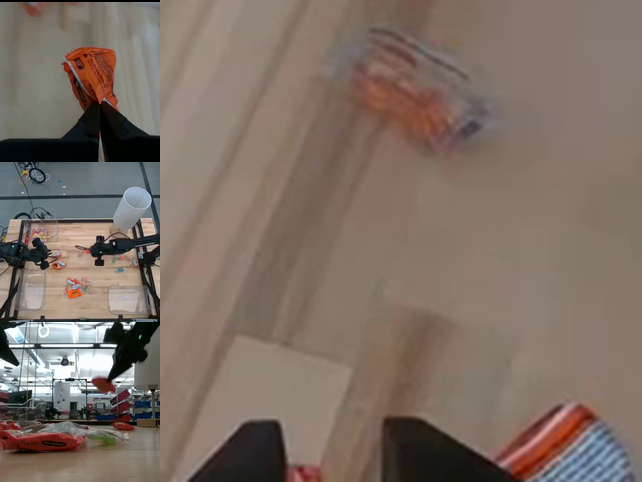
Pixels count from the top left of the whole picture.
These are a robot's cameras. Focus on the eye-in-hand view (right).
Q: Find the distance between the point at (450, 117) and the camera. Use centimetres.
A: 34.9
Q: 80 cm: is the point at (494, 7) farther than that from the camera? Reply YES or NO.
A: NO
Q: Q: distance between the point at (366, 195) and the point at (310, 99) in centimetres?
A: 4.8
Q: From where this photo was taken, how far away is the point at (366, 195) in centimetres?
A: 33.8
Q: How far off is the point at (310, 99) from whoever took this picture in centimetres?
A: 36.0
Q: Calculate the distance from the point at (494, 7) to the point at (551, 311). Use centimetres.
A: 12.6
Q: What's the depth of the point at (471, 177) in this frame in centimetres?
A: 33.9
